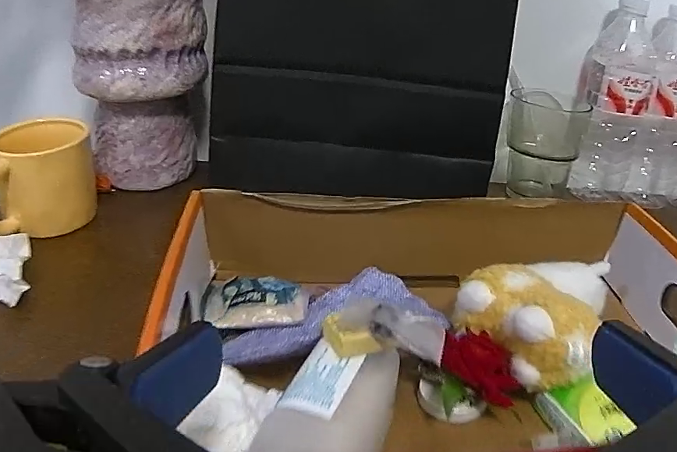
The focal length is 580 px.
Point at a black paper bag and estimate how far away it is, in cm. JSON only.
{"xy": [369, 19], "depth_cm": 47.0}
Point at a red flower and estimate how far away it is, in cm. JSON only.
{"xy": [482, 367], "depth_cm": 28.6}
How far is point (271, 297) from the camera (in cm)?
34.7
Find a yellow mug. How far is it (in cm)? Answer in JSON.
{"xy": [41, 179], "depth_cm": 39.7}
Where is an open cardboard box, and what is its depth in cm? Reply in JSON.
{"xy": [412, 218], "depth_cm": 40.3}
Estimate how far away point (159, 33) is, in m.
0.46
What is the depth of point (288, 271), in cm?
40.1
